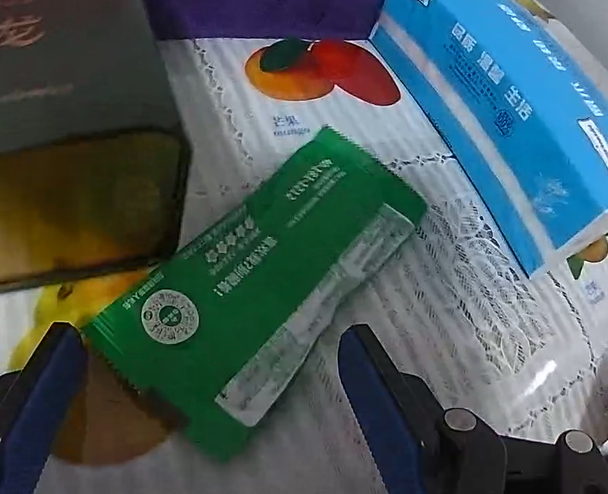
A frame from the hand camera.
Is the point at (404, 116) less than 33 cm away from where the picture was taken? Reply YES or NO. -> YES
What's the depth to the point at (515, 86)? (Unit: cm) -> about 16.2 cm
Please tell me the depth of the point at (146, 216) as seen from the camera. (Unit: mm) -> about 109 mm
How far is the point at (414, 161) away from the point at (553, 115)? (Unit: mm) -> about 68 mm
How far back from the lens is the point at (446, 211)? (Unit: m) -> about 0.186 m
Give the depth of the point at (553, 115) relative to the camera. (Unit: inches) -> about 6.1 in
